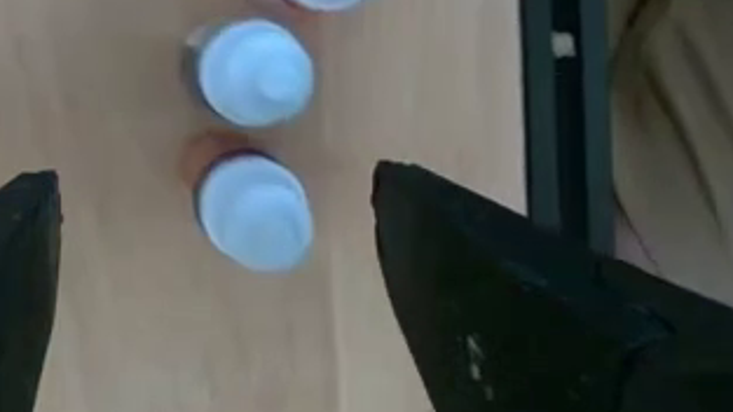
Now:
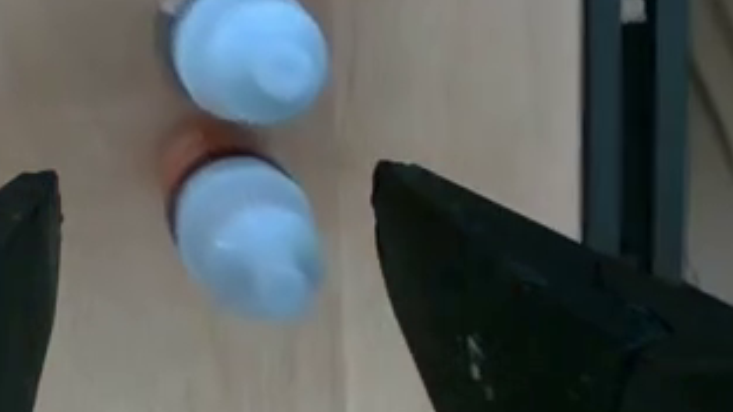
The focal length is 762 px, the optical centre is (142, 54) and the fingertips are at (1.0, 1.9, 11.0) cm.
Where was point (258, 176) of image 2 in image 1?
[261, 163]
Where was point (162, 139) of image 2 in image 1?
[186, 146]
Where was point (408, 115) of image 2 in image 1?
[385, 125]
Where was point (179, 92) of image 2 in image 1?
[202, 107]
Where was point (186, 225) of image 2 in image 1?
[207, 213]
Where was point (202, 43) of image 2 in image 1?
[220, 68]
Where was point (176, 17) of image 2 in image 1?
[200, 50]
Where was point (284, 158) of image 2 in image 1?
[282, 155]
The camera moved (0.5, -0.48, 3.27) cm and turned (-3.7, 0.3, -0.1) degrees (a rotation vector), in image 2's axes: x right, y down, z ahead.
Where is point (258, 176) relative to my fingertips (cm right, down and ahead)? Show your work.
In image 1: (261, 163)
Lens distortion: small
With the camera's turn undone = (261, 163) rotated by (3.7, -0.3, 0.1) degrees = (256, 113)
Parallax in y = 113 − 176 = -63 px
Pixels from centre = 113 − 54 = 59 px
Depth = (focal length × move down − pixels from centre × move ahead) ÷ parallax = (762 × (-0.48) − 59 × 3.27) ÷ (-63) = (-365.76 − 192.93) ÷ (-63) = -558.69 ÷ (-63) = 8.9 cm
Right of the camera = (x − centre x) × depth ÷ focal length = (258 − 142) × 8.9 ÷ 762 = 1.4 cm
Down from the camera = (y − centre y) × depth ÷ focal length = (176 − 54) × 8.9 ÷ 762 = 1.4 cm
From the fingertips = (right, down, depth) − fingertips = (1.4, 1.4, 8.9) − (1.0, 1.9, 11.0) = (0.4, -0.5, -2.1) cm
Between the fingers? maybe
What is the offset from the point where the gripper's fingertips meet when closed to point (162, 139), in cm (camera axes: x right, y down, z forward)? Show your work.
In image 1: (186, 146)
Lens distortion: small
With the camera's turn undone = (186, 146) rotated by (3.7, -0.3, 0.1) degrees = (182, 96)
Parallax in y = 96 − 139 = -43 px
Pixels from centre = 96 − 54 = 42 px
Depth = (focal length × move down − pixels from centre × move ahead) ÷ parallax = (762 × (-0.48) − 42 × 3.27) ÷ (-43) = (-365.76 − 137.34) ÷ (-43) = -503.1 ÷ (-43) = 11.7 cm
Right of the camera = (x − centre x) × depth ÷ focal length = (162 − 142) × 11.7 ÷ 762 = 0.3 cm
Down from the camera = (y − centre y) × depth ÷ focal length = (139 − 54) × 11.7 ÷ 762 = 1.3 cm
From the fingertips = (right, down, depth) − fingertips = (0.3, 1.3, 11.7) − (1.0, 1.9, 11.0) = (-0.7, -0.6, 0.7) cm
Between the fingers? maybe
